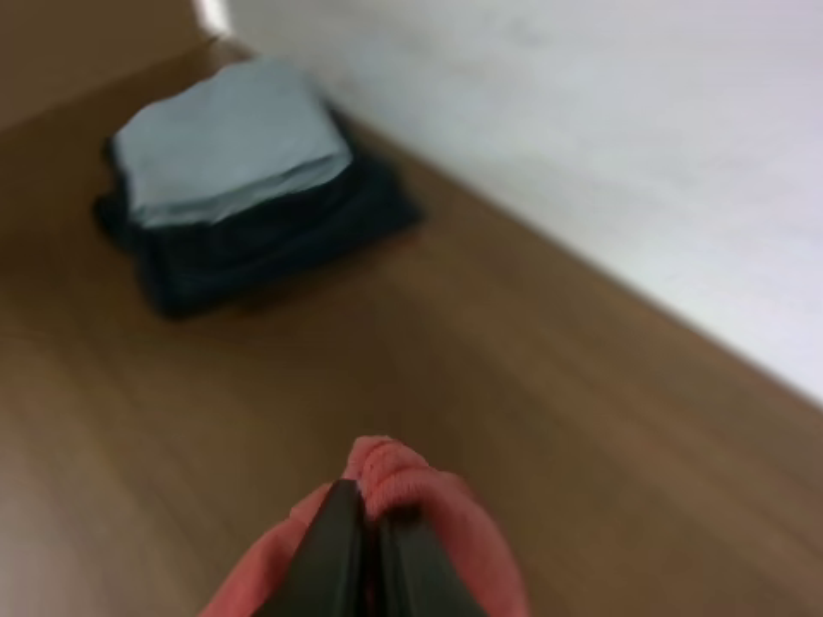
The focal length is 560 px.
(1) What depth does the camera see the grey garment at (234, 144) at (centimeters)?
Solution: 52.9 centimeters from the camera.
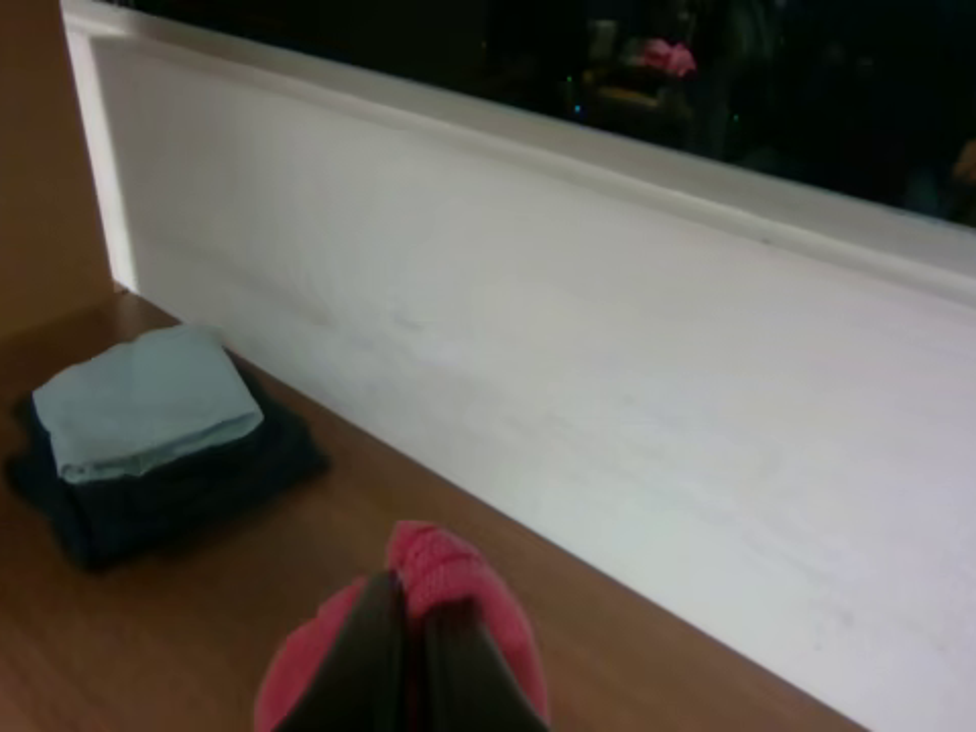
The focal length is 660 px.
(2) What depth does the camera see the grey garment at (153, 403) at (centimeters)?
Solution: 69.2 centimeters from the camera.
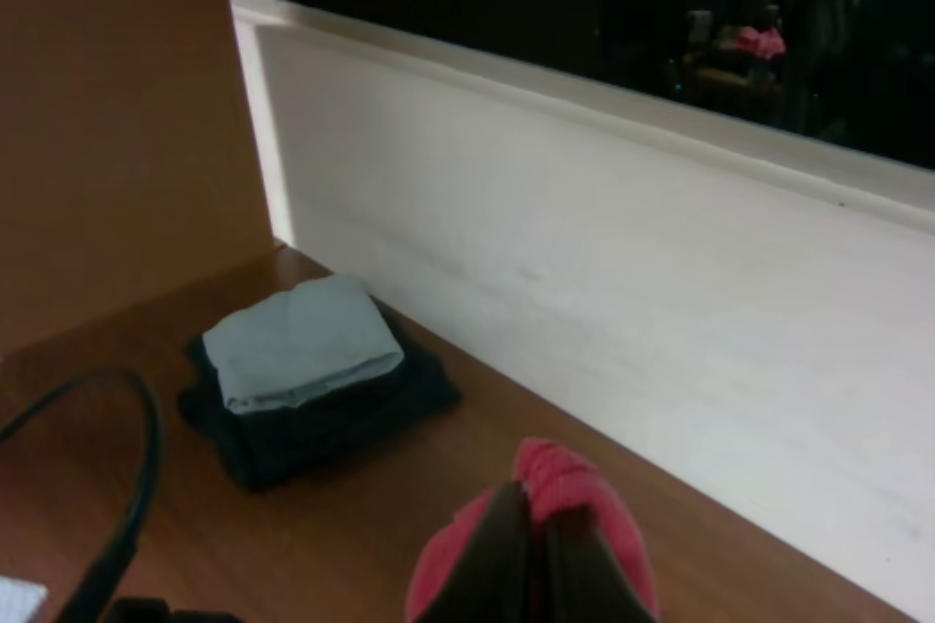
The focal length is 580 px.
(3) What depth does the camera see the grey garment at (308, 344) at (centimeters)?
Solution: 69.5 centimeters from the camera.
